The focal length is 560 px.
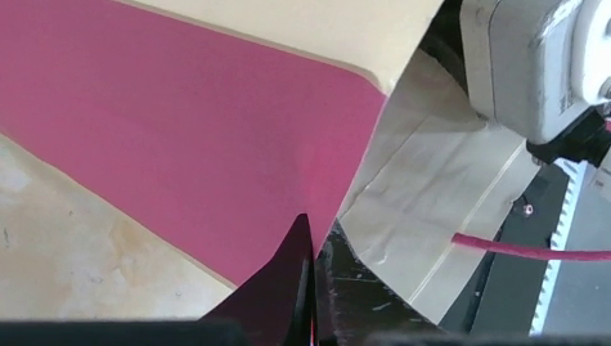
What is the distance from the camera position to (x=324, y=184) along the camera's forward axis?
0.125m

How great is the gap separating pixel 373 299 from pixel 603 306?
0.467 m

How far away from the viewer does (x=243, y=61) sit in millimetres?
115

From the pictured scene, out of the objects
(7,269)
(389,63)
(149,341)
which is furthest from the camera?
(7,269)

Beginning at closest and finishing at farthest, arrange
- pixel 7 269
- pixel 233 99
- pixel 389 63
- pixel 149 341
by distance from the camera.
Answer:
pixel 149 341
pixel 389 63
pixel 233 99
pixel 7 269

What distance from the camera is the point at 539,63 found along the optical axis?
12.4 cm

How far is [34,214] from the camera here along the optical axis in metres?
0.307

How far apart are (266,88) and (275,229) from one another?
0.160ft

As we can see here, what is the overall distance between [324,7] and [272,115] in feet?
0.087

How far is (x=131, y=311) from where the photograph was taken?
0.319 m

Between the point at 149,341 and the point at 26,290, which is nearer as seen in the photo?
the point at 149,341

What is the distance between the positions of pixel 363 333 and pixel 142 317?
0.272 metres

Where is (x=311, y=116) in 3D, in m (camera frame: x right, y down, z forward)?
(0.001, -0.012, 0.113)

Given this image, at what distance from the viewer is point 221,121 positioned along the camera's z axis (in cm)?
13.8

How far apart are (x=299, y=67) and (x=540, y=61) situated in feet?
0.187

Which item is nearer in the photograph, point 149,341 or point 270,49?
point 149,341

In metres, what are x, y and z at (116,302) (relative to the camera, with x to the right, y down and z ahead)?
(-0.106, 0.073, 0.316)

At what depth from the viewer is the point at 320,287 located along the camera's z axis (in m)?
0.096

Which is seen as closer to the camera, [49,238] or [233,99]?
[233,99]

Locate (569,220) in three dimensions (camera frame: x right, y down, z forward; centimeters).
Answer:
(22.9, 4.1, 47.8)

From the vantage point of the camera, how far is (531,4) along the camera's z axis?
4.82 inches

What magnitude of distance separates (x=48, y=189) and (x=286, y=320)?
0.272 metres

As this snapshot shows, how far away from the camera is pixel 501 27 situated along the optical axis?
5.04 inches
